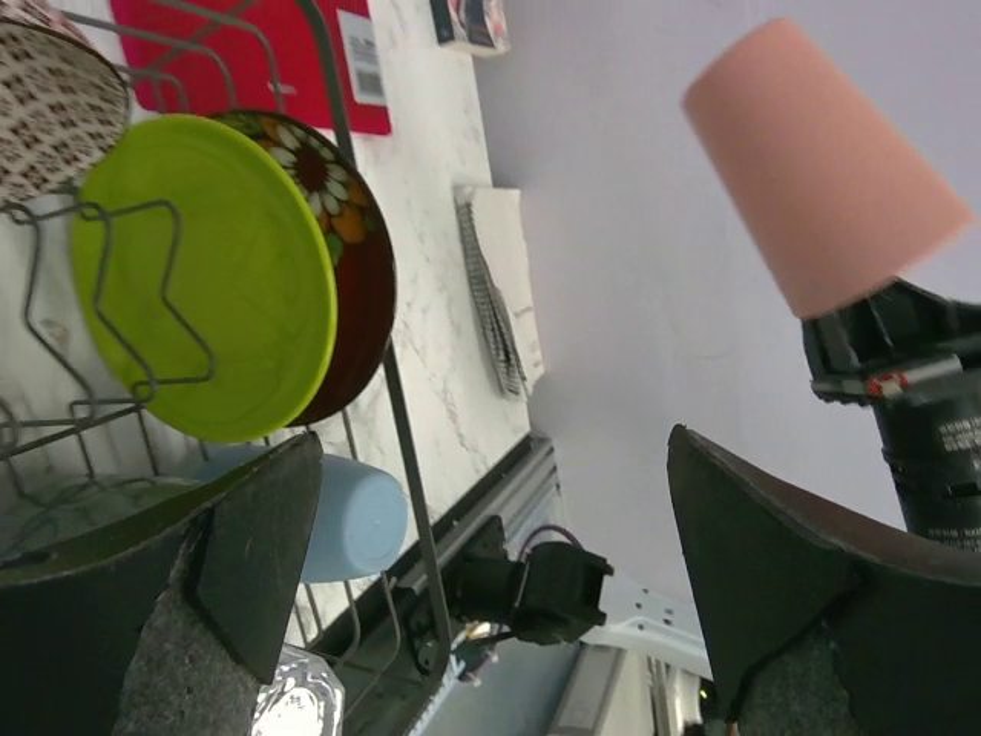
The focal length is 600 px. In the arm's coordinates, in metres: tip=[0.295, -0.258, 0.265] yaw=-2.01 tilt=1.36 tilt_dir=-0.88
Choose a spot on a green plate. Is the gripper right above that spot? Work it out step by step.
Green plate: at (253, 275)
Spot straight below the gripper: left of the image
Gap right in the image ≈ 0.044 m
Gap up in the image ≈ 0.086 m
Image right, in the arm's axes = (cos(yaw), sin(yaw)) = (cos(-2.01), sin(-2.01)) = (-0.425, -0.905)
Image up, in the arm's axes = (-sin(yaw), cos(yaw)) = (0.905, -0.425)
Move = gap right · image right + gap up · image up = 0.044 · (-0.425, -0.905) + 0.086 · (0.905, -0.425) = (0.059, -0.076) m
Goal = tip + move = (0.295, -0.258) + (0.059, -0.076) = (0.354, -0.334) m
Distance to move = √(0.059² + (-0.076)²) = 0.096 m
Lined up (within 0.02 m)? 0.096 ≥ 0.02, so no
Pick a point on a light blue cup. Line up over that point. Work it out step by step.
Light blue cup: at (362, 512)
Spot straight below the gripper: left of the image
Gap right in the image ≈ 0.107 m
Gap up in the image ≈ -0.019 m
Image right, in the arm's axes = (cos(yaw), sin(yaw)) = (cos(-2.01), sin(-2.01)) = (-0.425, -0.905)
Image up, in the arm's axes = (-sin(yaw), cos(yaw)) = (0.905, -0.425)
Move = gap right · image right + gap up · image up = 0.107 · (-0.425, -0.905) + (-0.019) · (0.905, -0.425) = (-0.063, -0.089) m
Goal = tip + move = (0.295, -0.258) + (-0.063, -0.089) = (0.232, -0.347) m
Distance to move = √((-0.063)² + (-0.089)²) = 0.109 m
Lined up before the move (within 0.02 m)? 0.109 ≥ 0.02, so no
